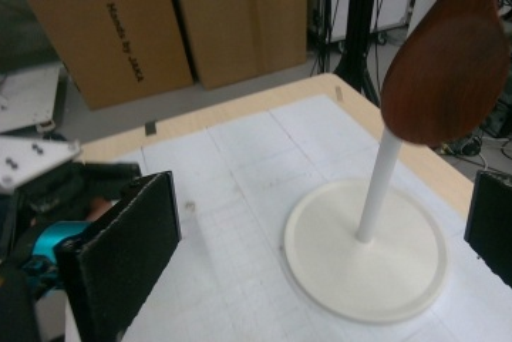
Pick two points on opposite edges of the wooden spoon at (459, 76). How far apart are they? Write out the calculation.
Real size ~ 6.9 cm
Edge pixels: (406, 44), (497, 99)
Apparent size = sqrt((497 - 406)**2 + (99 - 44)**2) = 106 px
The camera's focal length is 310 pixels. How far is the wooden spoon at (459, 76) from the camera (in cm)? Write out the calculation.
Depth = focal length * real size / apparent size = 310 * 6.9 / 106 = 20.2 cm
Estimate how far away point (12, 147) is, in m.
0.263
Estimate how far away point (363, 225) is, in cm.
37.1
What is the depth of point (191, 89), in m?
1.907
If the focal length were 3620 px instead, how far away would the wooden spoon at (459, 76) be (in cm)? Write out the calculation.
Depth = focal length * real size / apparent size = 3620 * 6.9 / 106 = 235.6 cm
